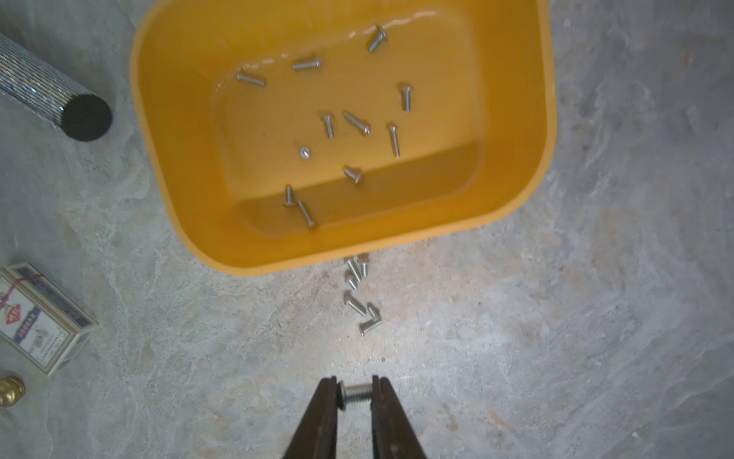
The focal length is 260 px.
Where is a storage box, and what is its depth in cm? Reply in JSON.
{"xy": [187, 179], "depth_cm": 17.9}
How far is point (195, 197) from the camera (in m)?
0.183
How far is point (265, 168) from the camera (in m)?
0.215
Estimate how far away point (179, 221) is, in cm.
16.5
